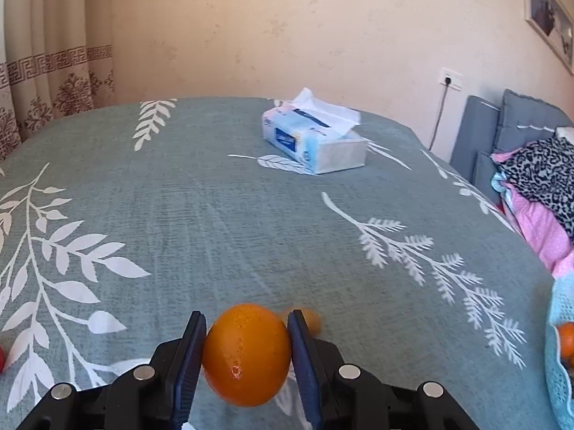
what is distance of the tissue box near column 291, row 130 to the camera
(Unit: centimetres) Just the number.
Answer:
33.1
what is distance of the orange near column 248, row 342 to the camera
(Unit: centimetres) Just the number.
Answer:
10.2
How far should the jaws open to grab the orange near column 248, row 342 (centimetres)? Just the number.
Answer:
3.5
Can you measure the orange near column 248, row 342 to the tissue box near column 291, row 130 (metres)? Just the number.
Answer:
0.297
